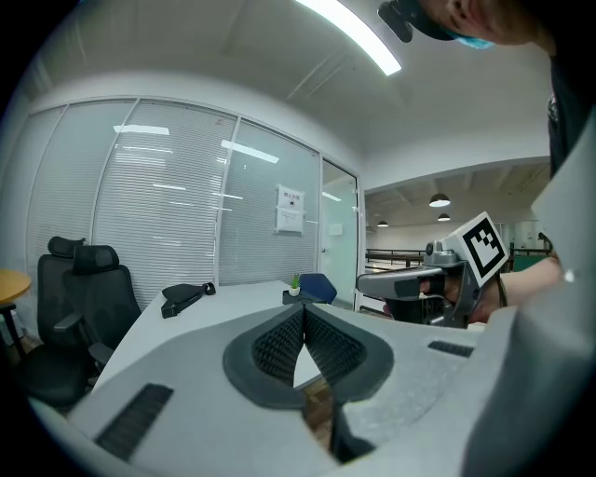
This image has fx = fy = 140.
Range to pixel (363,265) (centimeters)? Depth: 218.1 cm.
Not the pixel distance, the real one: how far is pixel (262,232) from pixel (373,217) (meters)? Somewhere around 4.717 m.
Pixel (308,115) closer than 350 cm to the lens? yep
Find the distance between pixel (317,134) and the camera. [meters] Depth: 1.696 m.
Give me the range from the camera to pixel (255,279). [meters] It's 1.199 m away.
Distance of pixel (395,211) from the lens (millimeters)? Its depth is about 4429 mm.
